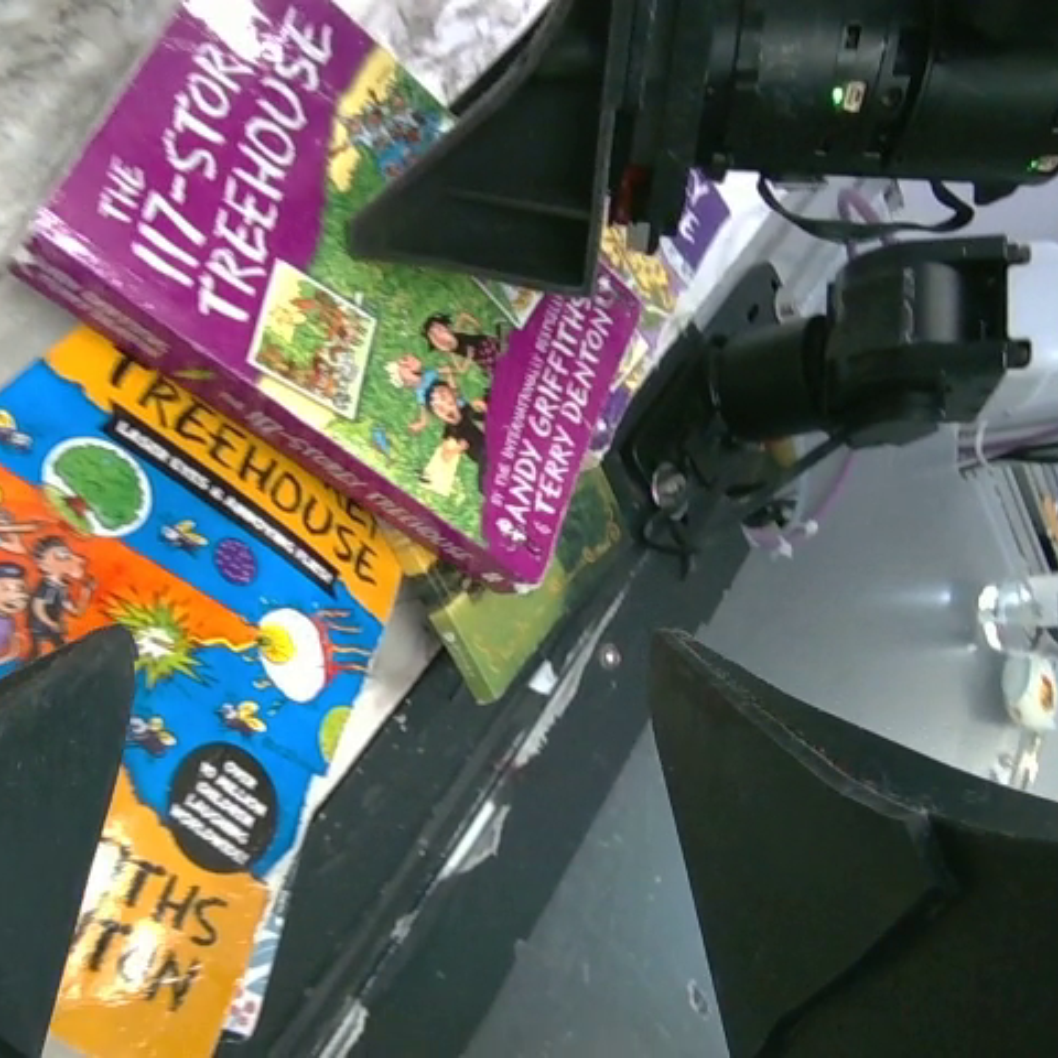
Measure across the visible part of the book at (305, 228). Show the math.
Real span: about 19.4 cm
Endpoints: (119, 101), (594, 426)
Span in the image = sqrt((594 - 119)^2 + (426 - 101)^2) = 576 px
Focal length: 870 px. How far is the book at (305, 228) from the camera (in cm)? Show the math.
Depth = focal length * real span / span in the image = 870 * 19.4 / 576 = 29.3 cm
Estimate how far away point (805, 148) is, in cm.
24.4
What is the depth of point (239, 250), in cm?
25.0
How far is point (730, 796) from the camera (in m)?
0.109
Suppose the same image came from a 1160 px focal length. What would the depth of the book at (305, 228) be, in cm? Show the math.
Depth = focal length * real span / span in the image = 1160 * 19.4 / 576 = 39.1 cm
